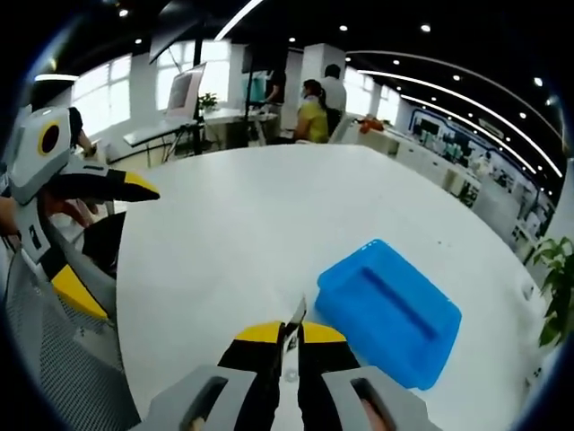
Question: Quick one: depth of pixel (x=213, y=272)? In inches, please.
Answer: 9 in.

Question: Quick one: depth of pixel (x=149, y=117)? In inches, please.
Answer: 103 in.

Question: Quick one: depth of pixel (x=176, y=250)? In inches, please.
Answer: 10 in.

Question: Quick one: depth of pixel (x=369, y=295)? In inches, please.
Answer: 9 in.

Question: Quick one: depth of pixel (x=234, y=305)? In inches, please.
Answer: 8 in.

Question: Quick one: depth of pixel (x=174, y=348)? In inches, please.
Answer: 6 in.

